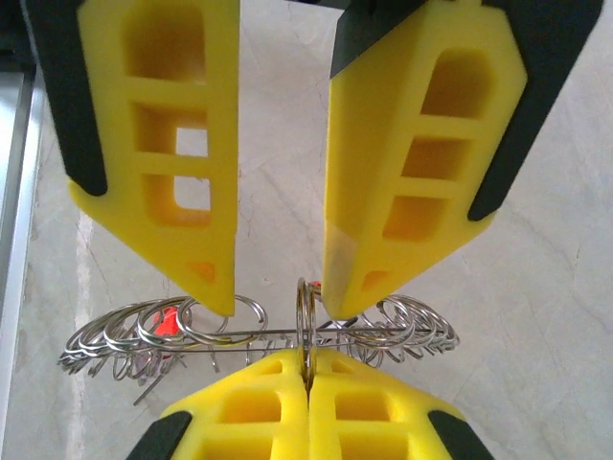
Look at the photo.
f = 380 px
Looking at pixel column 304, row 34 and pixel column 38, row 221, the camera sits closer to pixel column 38, row 221.
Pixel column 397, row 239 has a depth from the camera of 7.1 cm.
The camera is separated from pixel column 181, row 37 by 5.2 cm.
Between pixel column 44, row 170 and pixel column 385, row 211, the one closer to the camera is pixel column 385, row 211.
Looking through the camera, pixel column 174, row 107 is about 5.4 cm away.
